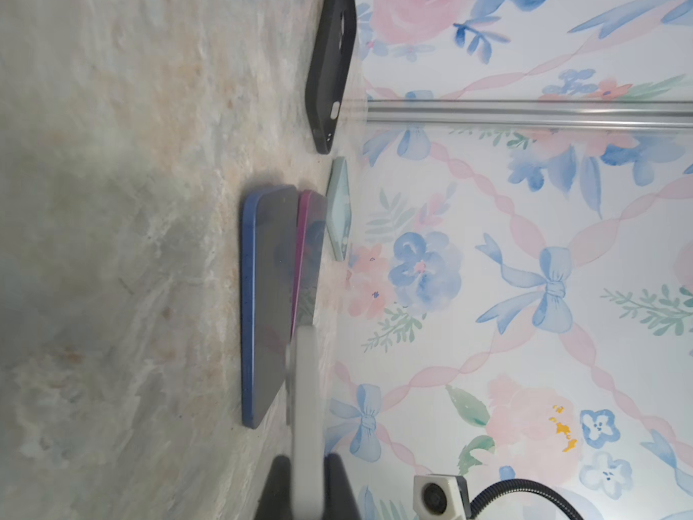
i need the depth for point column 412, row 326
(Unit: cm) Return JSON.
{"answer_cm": 68.2}
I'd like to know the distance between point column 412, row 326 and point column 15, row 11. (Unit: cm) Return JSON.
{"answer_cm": 66.9}
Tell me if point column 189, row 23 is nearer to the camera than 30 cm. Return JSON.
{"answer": true}
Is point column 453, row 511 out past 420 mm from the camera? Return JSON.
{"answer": false}
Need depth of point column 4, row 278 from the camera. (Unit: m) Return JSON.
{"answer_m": 0.066}
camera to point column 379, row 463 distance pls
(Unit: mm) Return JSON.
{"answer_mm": 666}
